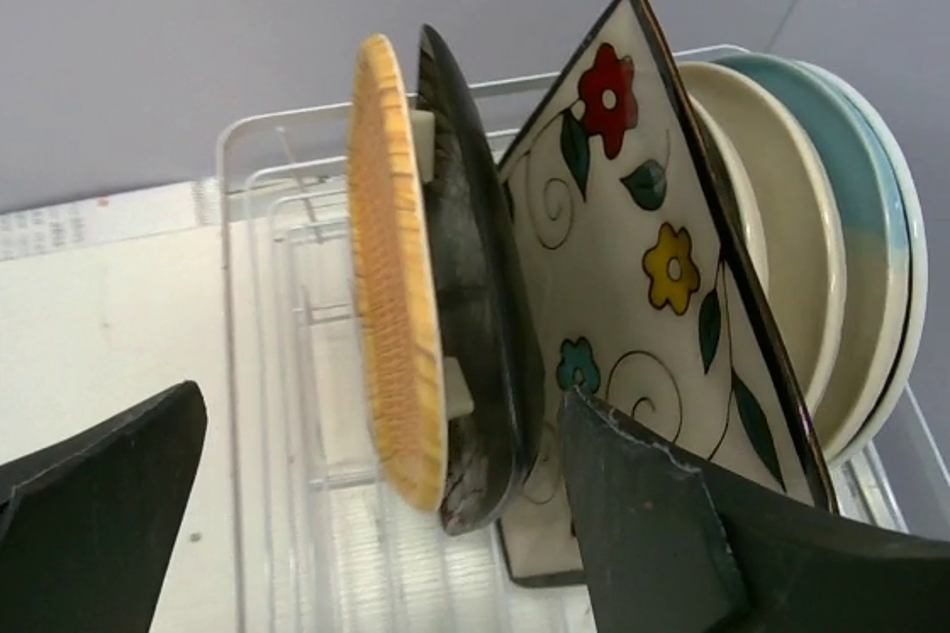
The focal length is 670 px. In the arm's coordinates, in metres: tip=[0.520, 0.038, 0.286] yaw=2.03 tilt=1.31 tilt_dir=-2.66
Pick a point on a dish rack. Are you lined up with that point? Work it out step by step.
Dish rack: at (382, 620)
Going straight down, the gripper lands at: (415, 492)
Offset right in the picture ~ -0.032 m
Offset up in the picture ~ -0.042 m
Picture right, in the arm's axes = (cos(yaw), sin(yaw)) = (cos(2.03), sin(2.03)) = (-0.443, 0.896)
Picture up, in the arm's axes = (-sin(yaw), cos(yaw)) = (-0.896, -0.443)
Move = offset right * picture right + offset up * picture up = -0.032 * (-0.443, 0.896) + (-0.042) * (-0.896, -0.443) = (0.052, -0.010) m
Goal = tip + move = (0.520, 0.038) + (0.052, -0.010) = (0.572, 0.028) m
Distance to move = sqrt(0.052**2 + (-0.010)**2) = 0.053 m
Lined up (within 0.02 m)? 0.053 >= 0.02, so no
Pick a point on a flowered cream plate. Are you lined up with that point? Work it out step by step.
Flowered cream plate: at (650, 311)
Going straight down, the gripper lands at: (415, 492)
Offset right in the picture ~ 0.091 m
Offset up in the picture ~ 0.067 m
Picture right, in the arm's axes = (cos(yaw), sin(yaw)) = (cos(2.03), sin(2.03)) = (-0.443, 0.896)
Picture up, in the arm's axes = (-sin(yaw), cos(yaw)) = (-0.896, -0.443)
Move = offset right * picture right + offset up * picture up = 0.091 * (-0.443, 0.896) + 0.067 * (-0.896, -0.443) = (-0.100, 0.052) m
Goal = tip + move = (0.520, 0.038) + (-0.100, 0.052) = (0.420, 0.090) m
Distance to move = sqrt((-0.100)**2 + 0.052**2) = 0.113 m
Lined up (within 0.02 m)? 0.113 >= 0.02, so no
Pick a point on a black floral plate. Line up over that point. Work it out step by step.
Black floral plate: at (484, 318)
Going straight down, the gripper lands at: (415, 492)
Offset right in the picture ~ 0.026 m
Offset up in the picture ~ 0.052 m
Picture right, in the arm's axes = (cos(yaw), sin(yaw)) = (cos(2.03), sin(2.03)) = (-0.443, 0.896)
Picture up, in the arm's axes = (-sin(yaw), cos(yaw)) = (-0.896, -0.443)
Move = offset right * picture right + offset up * picture up = 0.026 * (-0.443, 0.896) + 0.052 * (-0.896, -0.443) = (-0.058, 0.000) m
Goal = tip + move = (0.520, 0.038) + (-0.058, 0.000) = (0.462, 0.038) m
Distance to move = sqrt((-0.058)**2 + 0.000**2) = 0.058 m
Lined up to begin with (within 0.02 m)? 0.058 >= 0.02, so no
